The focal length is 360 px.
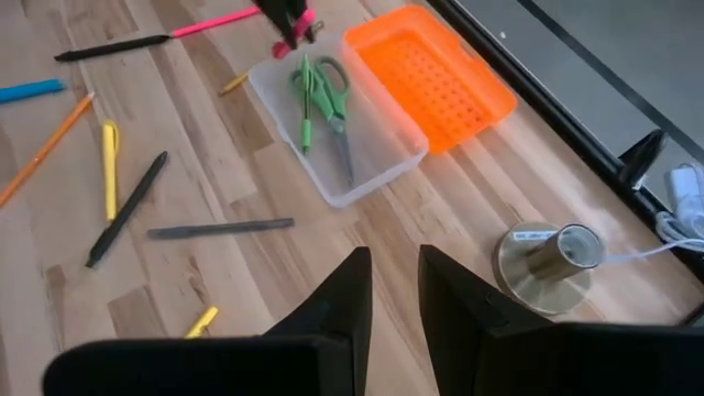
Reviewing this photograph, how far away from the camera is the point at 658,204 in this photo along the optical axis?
0.388m

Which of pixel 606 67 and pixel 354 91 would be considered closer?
pixel 354 91

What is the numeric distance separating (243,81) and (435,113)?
0.834ft

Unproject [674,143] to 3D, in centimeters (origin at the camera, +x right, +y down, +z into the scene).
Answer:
(132.2, -23.2, 146.9)

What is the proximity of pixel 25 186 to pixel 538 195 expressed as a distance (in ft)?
1.910

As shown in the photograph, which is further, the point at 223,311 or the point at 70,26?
the point at 70,26

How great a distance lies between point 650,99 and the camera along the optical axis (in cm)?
156.5

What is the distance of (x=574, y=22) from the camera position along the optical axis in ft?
5.793

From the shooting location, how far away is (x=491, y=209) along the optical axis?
0.404 metres

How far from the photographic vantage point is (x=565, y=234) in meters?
0.309

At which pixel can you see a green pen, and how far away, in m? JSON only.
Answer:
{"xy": [305, 105], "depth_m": 0.436}

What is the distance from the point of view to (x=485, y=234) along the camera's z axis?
0.390 metres

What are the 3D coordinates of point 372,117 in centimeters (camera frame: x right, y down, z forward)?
(1.8, -10.3, 44.7)

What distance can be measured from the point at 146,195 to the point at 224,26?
0.277m

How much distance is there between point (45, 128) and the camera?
1.399 feet

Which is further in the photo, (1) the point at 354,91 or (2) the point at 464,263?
(1) the point at 354,91

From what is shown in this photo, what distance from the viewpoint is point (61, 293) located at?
0.345 m

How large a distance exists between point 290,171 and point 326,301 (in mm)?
358
